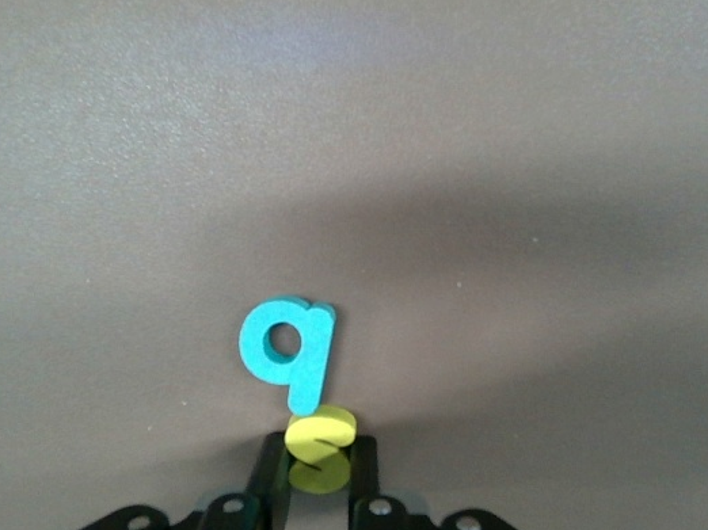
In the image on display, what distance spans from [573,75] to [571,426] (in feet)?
0.325

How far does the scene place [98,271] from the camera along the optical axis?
149 mm

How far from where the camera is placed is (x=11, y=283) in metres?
0.151

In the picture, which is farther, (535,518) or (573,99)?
(535,518)

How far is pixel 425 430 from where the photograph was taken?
0.508 feet

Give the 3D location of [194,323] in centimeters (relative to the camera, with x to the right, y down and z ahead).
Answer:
(-4.6, 1.7, 15.1)

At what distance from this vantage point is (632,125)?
0.139 metres

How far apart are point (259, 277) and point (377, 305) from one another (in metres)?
0.034

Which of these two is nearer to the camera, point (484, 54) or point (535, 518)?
point (484, 54)

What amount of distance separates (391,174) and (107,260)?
8.3 centimetres

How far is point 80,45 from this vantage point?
0.457 ft

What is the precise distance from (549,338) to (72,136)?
0.144m

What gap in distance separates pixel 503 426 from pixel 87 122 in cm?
14.6

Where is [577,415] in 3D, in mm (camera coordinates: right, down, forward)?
(66, 45, 153)

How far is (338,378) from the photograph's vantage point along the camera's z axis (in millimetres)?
153

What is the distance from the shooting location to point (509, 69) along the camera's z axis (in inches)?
5.41

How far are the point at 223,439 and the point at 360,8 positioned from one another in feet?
0.418

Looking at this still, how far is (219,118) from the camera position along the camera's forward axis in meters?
0.142

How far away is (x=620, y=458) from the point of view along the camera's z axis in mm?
155

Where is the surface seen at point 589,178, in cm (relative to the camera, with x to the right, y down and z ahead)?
(6.4, -2.3, 14.1)

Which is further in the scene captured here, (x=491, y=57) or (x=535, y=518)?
(x=535, y=518)
